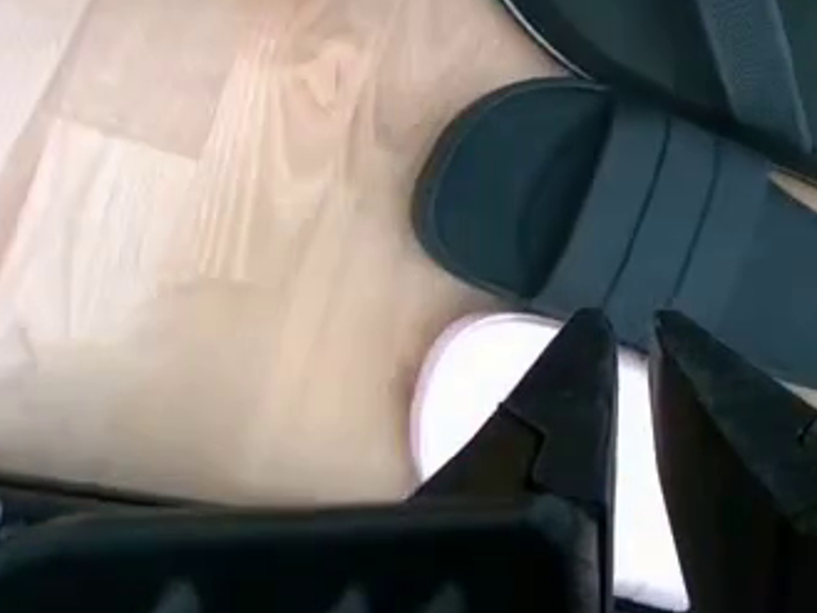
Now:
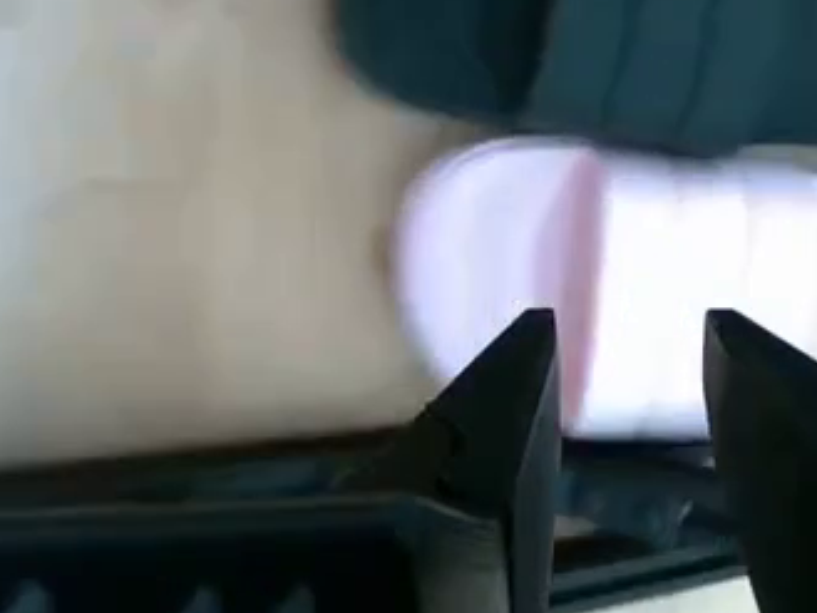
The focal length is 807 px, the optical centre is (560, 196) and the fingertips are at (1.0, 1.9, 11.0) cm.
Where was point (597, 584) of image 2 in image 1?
out of view
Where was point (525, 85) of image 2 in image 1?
[545, 276]
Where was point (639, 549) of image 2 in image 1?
out of view
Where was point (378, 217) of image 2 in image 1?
[409, 356]
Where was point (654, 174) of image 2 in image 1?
[629, 363]
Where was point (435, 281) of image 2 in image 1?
[445, 411]
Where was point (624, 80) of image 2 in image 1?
[619, 285]
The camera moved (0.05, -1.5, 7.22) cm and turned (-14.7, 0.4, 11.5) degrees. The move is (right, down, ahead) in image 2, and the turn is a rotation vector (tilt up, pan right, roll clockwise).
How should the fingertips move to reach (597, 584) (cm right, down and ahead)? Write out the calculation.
In image 1: out of view, so can't triangulate
Depth ≈ 28.0 cm
Right of the camera = (x - centre x) * depth / focal length = (597 - 560) * 28.0 / 807 = 1.3 cm
Down from the camera = (y - centre y) * depth / focal length = (584 - 196) * 28.0 / 807 = 13.5 cm
Offset = (right, down, depth) - fingertips = (1.3, 13.5, 28.0) - (1.0, 1.9, 11.0) = (0.3, 11.6, 17.0) cm
If I closed now, would that point be between the fingertips? no
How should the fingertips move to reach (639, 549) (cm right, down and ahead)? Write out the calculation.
In image 1: out of view, so can't triangulate
Depth ≈ 27.2 cm
Right of the camera = (x - centre x) * depth / focal length = (639 - 560) * 27.2 / 807 = 2.7 cm
Down from the camera = (y - centre y) * depth / focal length = (549 - 196) * 27.2 / 807 = 11.9 cm
Offset = (right, down, depth) - fingertips = (2.7, 11.9, 27.2) - (1.0, 1.9, 11.0) = (1.7, 10.0, 16.2) cm
If I closed now, would that point be between the fingertips? no
